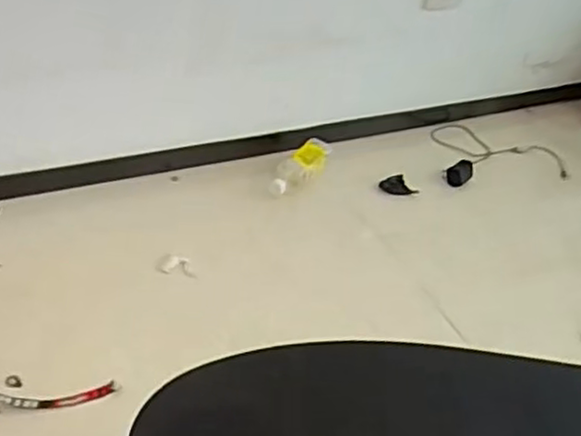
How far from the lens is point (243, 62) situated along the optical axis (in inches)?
49.98

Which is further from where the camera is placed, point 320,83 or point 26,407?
point 320,83

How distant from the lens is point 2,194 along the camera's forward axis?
115.7 centimetres

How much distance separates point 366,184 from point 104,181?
1.645 ft

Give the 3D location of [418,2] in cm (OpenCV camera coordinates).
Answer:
(24.1, -40.6, 134.4)

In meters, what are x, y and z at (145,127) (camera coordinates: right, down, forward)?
(-0.260, -0.163, 1.250)

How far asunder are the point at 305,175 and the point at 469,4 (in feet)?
1.55

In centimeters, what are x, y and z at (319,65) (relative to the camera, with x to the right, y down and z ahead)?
(5.4, -29.0, 134.3)

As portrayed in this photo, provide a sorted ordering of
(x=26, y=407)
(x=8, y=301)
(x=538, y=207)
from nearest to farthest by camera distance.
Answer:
(x=26, y=407) < (x=8, y=301) < (x=538, y=207)

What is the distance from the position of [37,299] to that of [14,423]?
0.20 meters

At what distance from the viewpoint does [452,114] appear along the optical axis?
1623mm

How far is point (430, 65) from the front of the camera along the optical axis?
1491 millimetres

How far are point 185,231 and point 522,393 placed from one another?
98.3 cm

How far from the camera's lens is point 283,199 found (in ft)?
4.25

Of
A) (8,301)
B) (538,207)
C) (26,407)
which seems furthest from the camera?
(538,207)

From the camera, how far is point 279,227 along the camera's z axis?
1236mm

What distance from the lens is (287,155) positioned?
1.38 m

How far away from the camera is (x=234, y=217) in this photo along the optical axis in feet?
4.06

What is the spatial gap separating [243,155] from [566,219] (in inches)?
30.31

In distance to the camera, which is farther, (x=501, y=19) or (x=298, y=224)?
(x=501, y=19)

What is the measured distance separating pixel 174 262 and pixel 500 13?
83.6 cm

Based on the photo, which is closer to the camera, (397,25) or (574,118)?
(397,25)

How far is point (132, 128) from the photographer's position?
1.25 m
